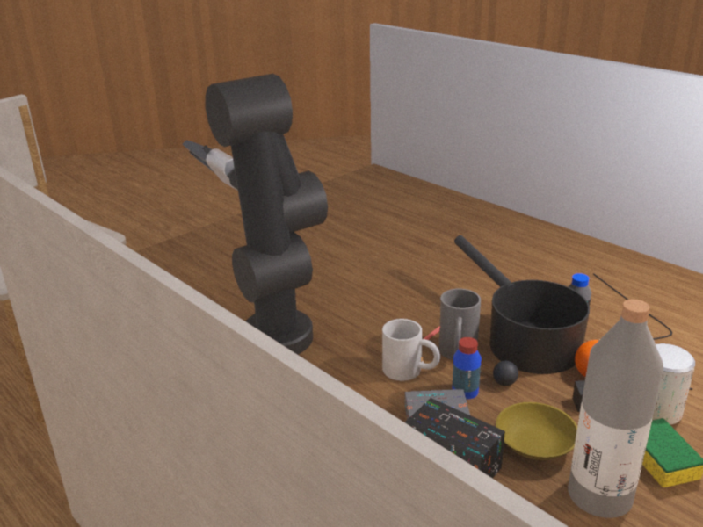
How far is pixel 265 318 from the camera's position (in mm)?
1309

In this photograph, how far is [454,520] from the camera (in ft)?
2.132

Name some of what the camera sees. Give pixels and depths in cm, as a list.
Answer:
- pot (534,312): 139.3 cm
- mug (406,351): 122.9 cm

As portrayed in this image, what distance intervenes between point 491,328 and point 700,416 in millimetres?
365

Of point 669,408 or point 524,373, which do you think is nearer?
point 669,408

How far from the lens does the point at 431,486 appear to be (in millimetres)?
657

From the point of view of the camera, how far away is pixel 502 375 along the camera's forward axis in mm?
1215

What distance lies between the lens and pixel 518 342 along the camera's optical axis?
1.250 metres

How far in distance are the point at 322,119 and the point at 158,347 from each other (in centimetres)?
355.2

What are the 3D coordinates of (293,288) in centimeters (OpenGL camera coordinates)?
(-10.4, -4.5, -130.3)

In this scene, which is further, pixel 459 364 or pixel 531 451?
pixel 459 364

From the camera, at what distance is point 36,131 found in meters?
4.216

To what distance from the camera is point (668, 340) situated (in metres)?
1.346

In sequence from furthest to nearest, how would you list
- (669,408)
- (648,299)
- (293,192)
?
1. (648,299)
2. (293,192)
3. (669,408)

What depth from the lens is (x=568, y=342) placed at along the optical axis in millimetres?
1239

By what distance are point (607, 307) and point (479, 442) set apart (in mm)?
572

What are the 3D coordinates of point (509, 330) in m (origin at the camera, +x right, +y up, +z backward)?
(0.273, -0.117, -1.254)

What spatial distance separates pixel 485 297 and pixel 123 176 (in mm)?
2965
